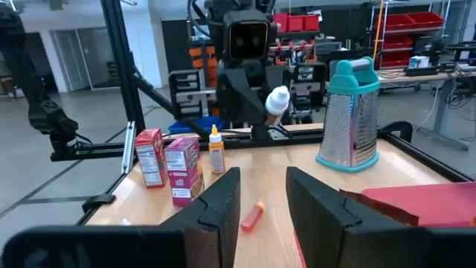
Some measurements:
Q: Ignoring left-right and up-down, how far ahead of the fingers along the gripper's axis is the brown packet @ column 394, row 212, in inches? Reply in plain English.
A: Only counting the approach direction, the brown packet @ column 394, row 212 is forward of the fingertip plane by 4.1 in.
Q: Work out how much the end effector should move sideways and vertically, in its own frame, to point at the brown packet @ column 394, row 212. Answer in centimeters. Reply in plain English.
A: To line the gripper up with the brown packet @ column 394, row 212 in its own frame, it should move 14.8 cm to the right and 10.3 cm down.
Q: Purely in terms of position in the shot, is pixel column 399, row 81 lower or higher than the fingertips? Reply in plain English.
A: In the shot, pixel column 399, row 81 appears higher than the fingertips.
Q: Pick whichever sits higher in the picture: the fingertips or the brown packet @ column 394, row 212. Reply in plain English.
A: The fingertips are higher in the picture.
